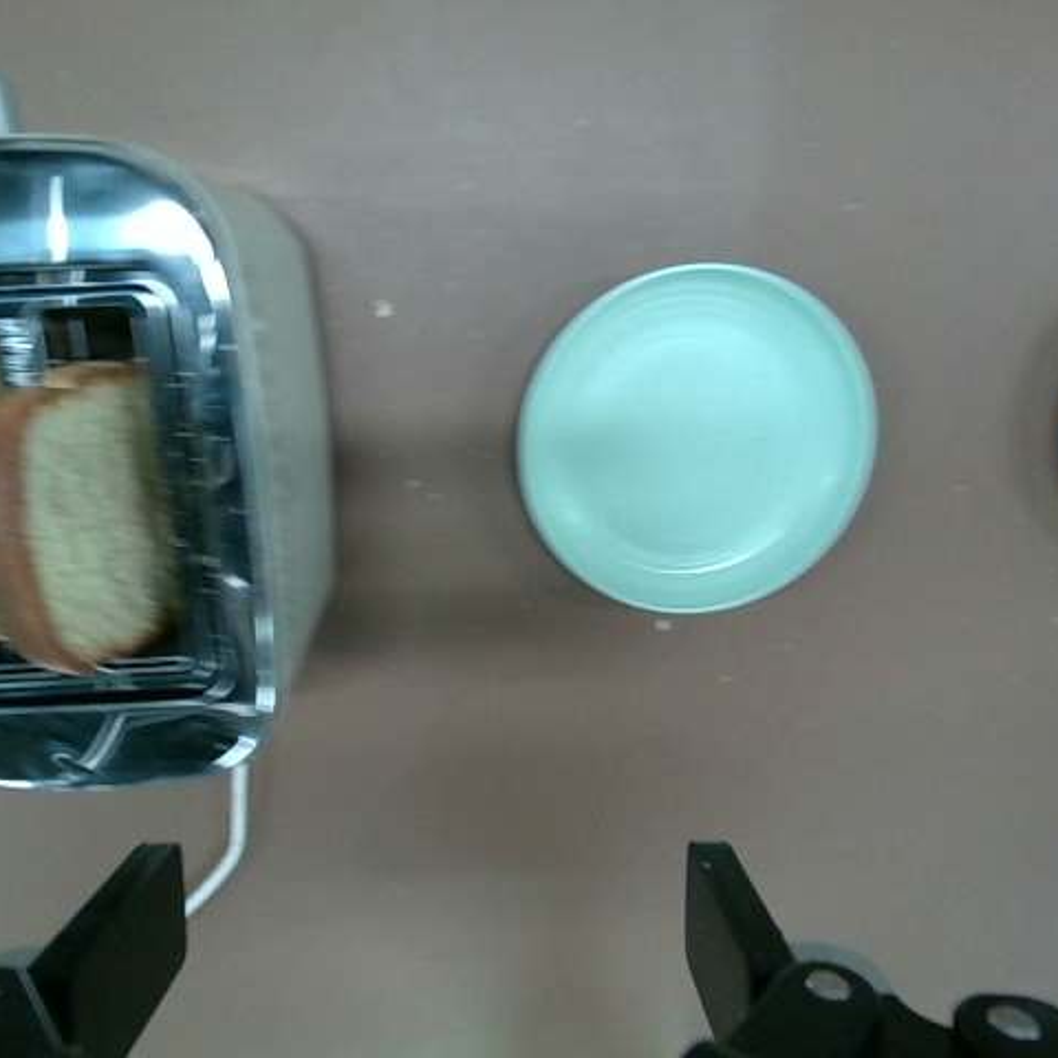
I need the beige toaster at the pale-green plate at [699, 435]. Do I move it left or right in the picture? Right.
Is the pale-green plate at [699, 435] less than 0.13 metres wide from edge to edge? No.
